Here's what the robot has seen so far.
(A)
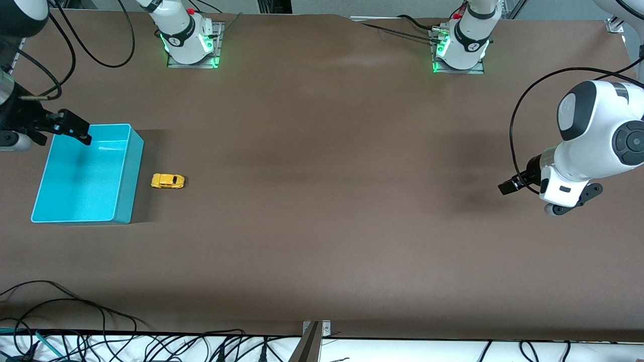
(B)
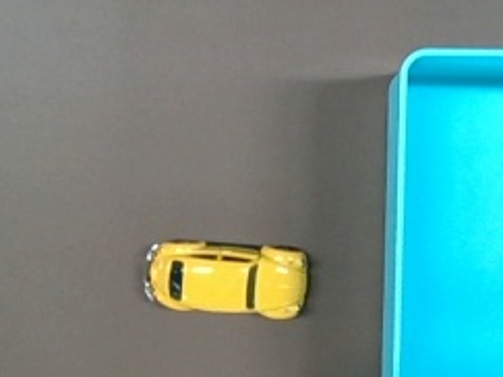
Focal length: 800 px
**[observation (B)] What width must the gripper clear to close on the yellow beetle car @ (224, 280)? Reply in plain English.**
About 4.5cm across.

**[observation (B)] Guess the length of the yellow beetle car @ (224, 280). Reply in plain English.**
close to 11.1cm

